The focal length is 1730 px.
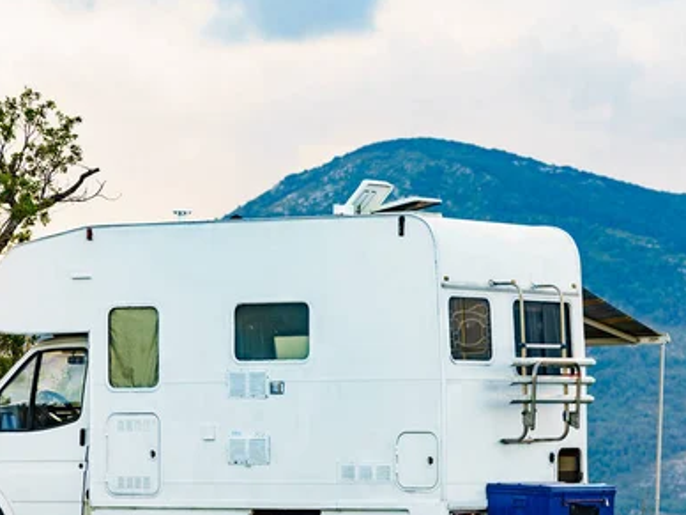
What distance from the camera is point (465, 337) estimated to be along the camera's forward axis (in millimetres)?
14564

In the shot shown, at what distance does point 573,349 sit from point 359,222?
228 cm

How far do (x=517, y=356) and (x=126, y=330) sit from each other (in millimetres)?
3461

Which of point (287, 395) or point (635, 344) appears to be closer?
point (287, 395)

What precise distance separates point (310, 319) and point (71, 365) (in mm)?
2495

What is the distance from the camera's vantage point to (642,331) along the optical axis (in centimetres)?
1891

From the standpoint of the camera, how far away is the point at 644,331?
18927 millimetres

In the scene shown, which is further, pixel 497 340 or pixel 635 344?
pixel 635 344

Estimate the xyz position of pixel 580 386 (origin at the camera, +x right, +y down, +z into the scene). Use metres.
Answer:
(2.06, 1.12, 14.97)

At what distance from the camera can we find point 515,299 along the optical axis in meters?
15.0

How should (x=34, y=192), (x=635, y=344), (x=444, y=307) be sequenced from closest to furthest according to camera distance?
(x=444, y=307) < (x=635, y=344) < (x=34, y=192)

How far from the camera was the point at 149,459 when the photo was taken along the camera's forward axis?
15.2m

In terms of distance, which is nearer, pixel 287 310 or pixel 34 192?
pixel 287 310

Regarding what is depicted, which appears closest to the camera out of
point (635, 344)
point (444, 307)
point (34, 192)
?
point (444, 307)

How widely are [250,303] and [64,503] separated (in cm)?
262

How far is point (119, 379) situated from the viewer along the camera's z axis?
15.3 meters

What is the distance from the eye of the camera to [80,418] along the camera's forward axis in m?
15.6

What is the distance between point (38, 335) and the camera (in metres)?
15.9

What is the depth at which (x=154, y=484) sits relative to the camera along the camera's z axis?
15.2 meters

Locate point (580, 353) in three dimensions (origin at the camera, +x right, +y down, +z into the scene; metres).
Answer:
(2.10, 0.84, 15.30)

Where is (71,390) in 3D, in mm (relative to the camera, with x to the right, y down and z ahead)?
(-2478, 1211, 15862)

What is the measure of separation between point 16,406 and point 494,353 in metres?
4.56

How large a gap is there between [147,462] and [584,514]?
3813 millimetres
